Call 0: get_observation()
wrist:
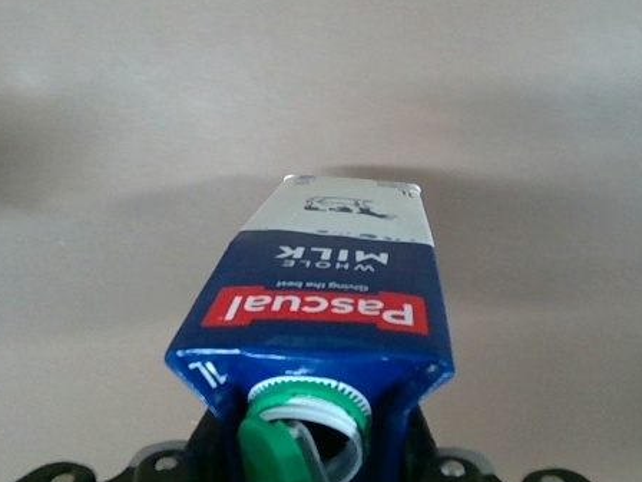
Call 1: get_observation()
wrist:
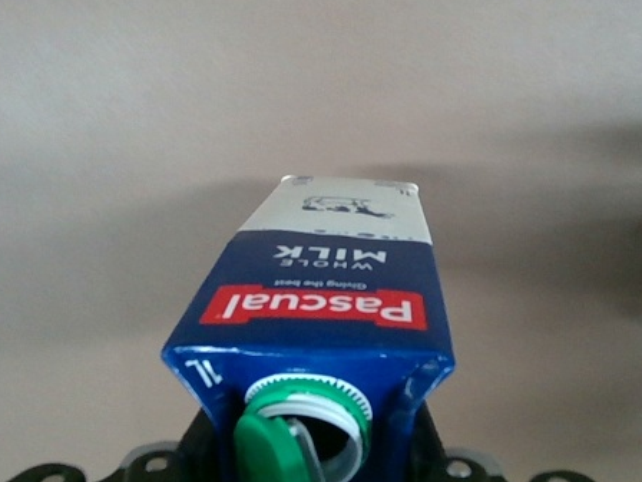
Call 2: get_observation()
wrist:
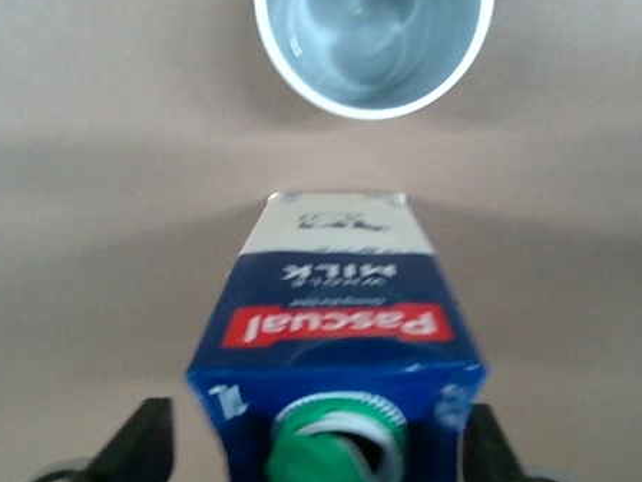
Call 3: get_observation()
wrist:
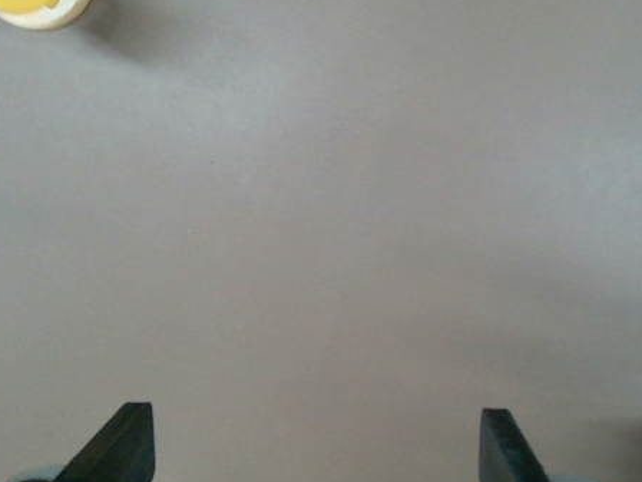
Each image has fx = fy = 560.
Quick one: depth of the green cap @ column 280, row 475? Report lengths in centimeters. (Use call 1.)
12.5
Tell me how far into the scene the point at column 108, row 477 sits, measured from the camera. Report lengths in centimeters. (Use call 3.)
12.6
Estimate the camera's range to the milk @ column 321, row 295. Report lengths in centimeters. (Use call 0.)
16.0
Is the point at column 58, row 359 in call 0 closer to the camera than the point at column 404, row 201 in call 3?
Yes.
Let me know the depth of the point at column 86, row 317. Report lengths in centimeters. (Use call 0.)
41.2
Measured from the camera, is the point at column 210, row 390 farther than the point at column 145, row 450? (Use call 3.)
Yes.
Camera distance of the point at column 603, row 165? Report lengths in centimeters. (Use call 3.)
60.4
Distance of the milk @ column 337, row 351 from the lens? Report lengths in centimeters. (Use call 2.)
13.4
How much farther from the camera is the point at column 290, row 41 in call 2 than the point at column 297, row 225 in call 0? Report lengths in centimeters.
5.7
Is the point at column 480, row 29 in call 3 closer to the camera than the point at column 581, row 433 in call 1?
No.
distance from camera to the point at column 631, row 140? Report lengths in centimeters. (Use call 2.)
29.1
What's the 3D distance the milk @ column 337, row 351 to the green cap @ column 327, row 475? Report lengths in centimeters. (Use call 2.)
2.8
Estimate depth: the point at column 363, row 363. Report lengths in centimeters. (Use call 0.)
13.3
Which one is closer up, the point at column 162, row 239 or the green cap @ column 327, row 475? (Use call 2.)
green cap @ column 327, row 475
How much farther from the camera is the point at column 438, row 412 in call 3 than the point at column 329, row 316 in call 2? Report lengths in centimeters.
50.6
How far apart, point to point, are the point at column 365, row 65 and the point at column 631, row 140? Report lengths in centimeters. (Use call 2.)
15.1
